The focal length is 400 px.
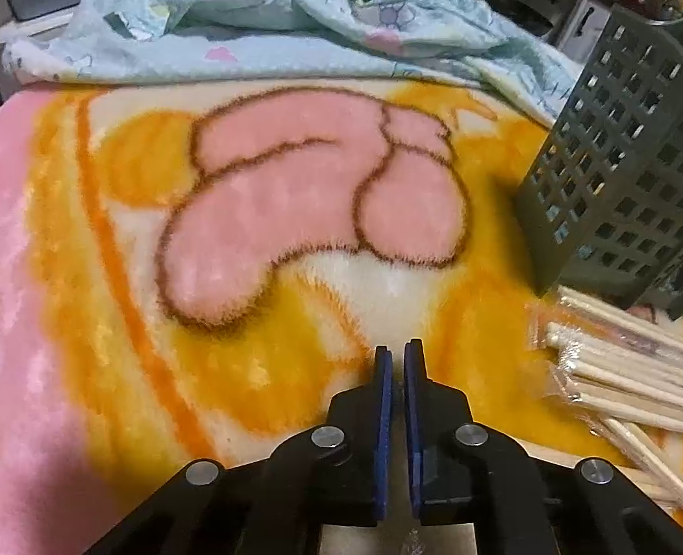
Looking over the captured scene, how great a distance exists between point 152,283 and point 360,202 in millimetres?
93

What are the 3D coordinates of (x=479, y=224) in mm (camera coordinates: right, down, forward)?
(66, -25, 182)

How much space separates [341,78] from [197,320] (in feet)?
0.63

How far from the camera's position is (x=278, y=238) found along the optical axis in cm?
15.2

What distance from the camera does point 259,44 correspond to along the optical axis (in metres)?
0.24

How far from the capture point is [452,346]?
139 millimetres

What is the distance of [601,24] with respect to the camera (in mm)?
948

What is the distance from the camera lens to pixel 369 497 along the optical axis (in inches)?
2.62

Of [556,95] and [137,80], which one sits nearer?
[137,80]

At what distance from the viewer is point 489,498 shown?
60mm

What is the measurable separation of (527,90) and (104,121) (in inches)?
12.01

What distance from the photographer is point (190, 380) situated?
113mm

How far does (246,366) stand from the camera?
12.0cm

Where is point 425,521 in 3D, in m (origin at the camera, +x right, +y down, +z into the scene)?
(0.015, 0.048, 0.066)

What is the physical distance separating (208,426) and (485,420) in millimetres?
88

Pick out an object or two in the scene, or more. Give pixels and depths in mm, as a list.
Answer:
- pink bear blanket [68, 241]: 129 mm
- crumpled light blue cloth [289, 21]: 255 mm
- dark green lattice caddy [639, 189]: 118 mm

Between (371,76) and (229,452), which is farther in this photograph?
(371,76)

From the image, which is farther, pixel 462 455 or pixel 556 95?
pixel 556 95
